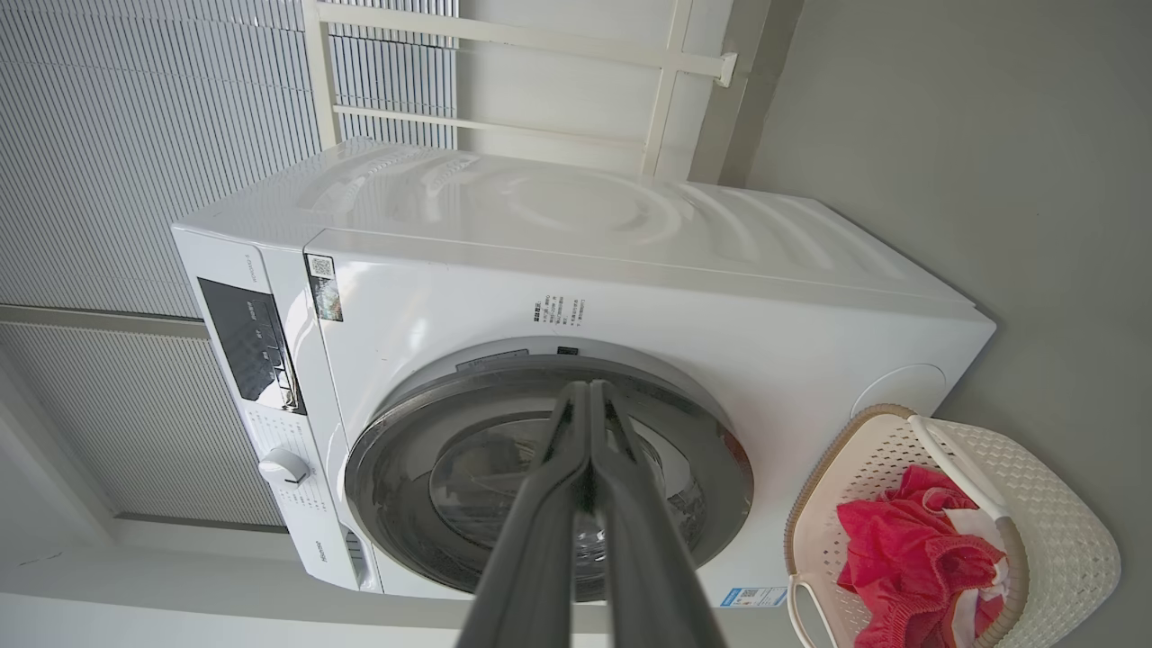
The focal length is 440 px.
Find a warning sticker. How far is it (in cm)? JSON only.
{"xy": [558, 311], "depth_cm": 40.8}
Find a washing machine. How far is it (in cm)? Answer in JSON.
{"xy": [429, 282], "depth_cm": 39.7}
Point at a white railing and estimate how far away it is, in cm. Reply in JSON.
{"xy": [666, 57], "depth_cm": 98.2}
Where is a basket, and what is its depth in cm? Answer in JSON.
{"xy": [897, 444], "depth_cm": 46.4}
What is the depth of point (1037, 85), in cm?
40.6
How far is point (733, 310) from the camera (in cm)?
40.8
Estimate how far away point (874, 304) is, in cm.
42.0
